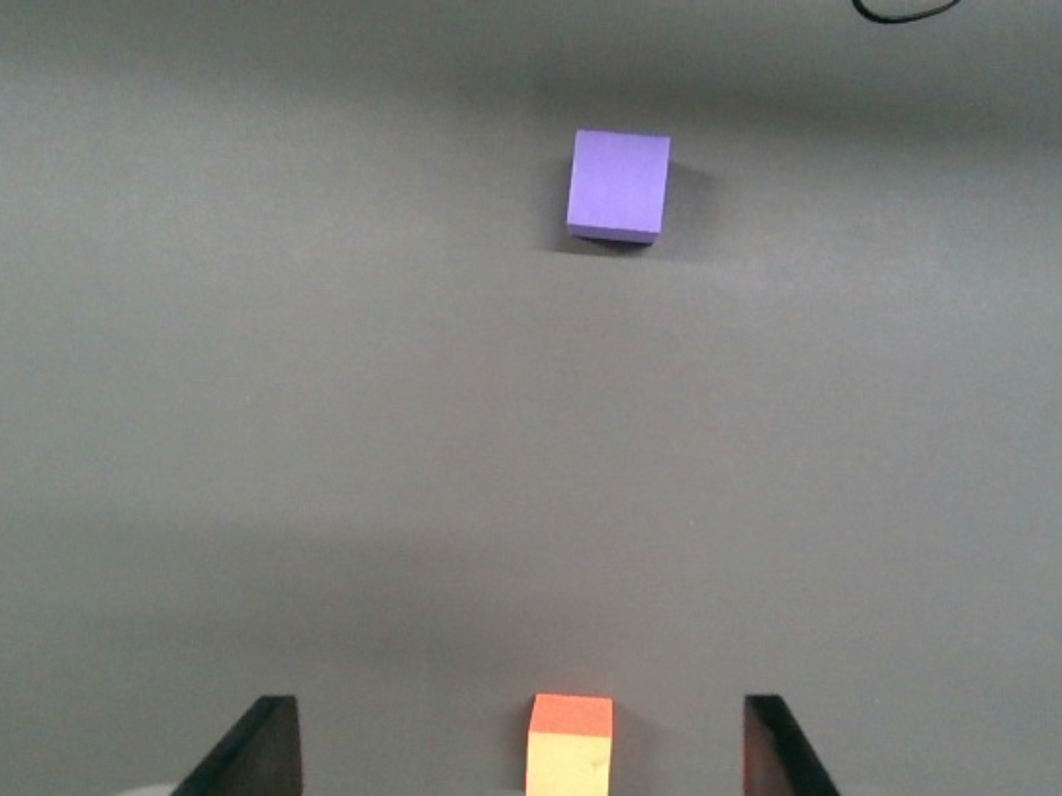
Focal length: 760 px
**Hey, how wide's the purple block seen at (619, 178)? Use a full sentence.**
For the purple block seen at (619, 178), the width is 5.9 cm.

**What distance separates the purple block seen at (619, 178) from the camera? Use a full sentence.**
The z-distance from the camera to the purple block seen at (619, 178) is 48.6 cm.

**Estimate the true distance between the orange block seen at (572, 726) and the purple block seen at (619, 178). Use a full sentence.**
The orange block seen at (572, 726) and the purple block seen at (619, 178) are 38.5 cm apart.

